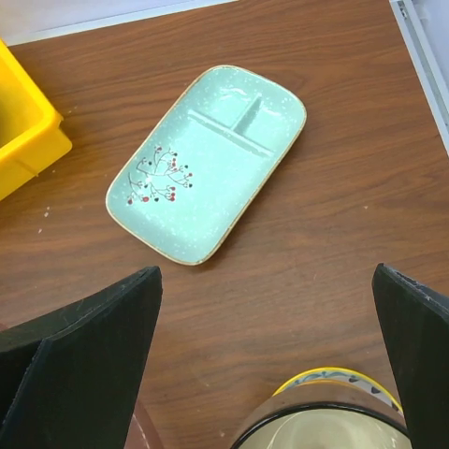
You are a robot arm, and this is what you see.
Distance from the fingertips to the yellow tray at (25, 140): 13.1 inches.
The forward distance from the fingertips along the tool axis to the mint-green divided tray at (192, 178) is 8.3 inches.
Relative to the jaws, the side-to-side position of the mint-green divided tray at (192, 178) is 3.2 inches to the left.
